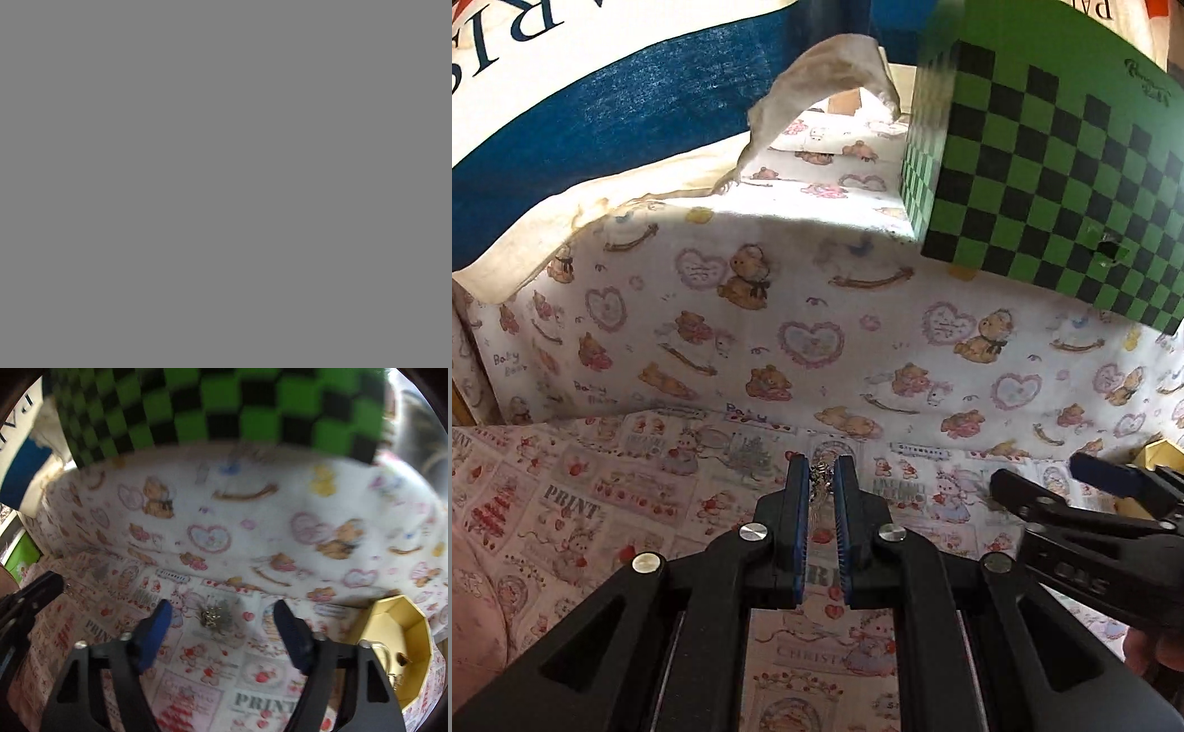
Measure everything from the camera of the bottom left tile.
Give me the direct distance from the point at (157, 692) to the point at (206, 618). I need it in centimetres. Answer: 8.6 centimeters.
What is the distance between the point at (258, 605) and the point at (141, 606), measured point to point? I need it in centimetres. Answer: 11.8 centimeters.
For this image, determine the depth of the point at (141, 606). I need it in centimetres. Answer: 15.9 centimeters.
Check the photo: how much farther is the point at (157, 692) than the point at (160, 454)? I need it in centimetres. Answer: 2.1 centimeters.
